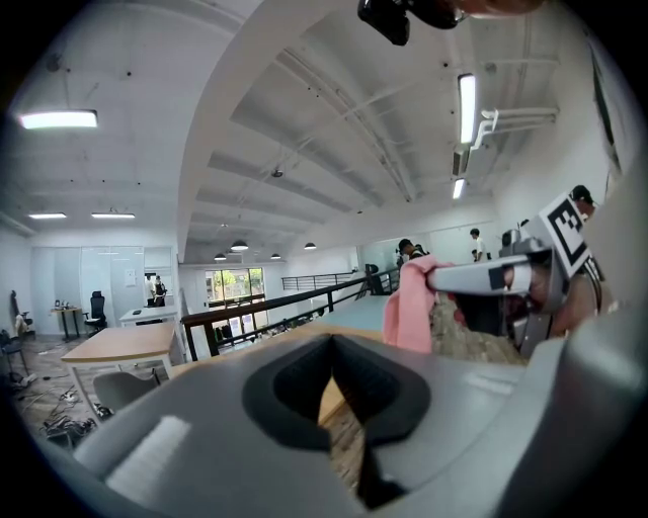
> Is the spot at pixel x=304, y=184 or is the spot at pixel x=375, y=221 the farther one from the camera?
the spot at pixel x=375, y=221
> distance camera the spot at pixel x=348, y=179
4.13m
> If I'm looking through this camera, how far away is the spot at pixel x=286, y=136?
2.41m
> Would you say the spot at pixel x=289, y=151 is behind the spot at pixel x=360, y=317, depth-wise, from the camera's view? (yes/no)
yes
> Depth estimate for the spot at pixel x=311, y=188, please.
4.75m
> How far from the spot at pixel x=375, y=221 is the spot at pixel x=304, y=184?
3.39m
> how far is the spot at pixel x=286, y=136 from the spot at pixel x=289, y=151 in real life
0.40m
